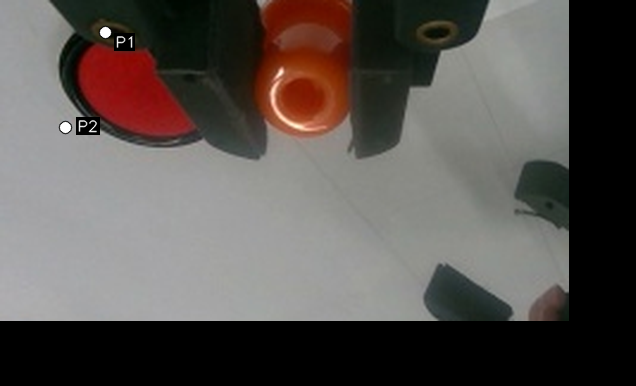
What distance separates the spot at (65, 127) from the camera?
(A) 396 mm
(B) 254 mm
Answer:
B
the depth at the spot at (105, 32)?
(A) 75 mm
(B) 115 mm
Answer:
A
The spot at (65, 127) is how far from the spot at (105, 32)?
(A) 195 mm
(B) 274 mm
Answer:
A
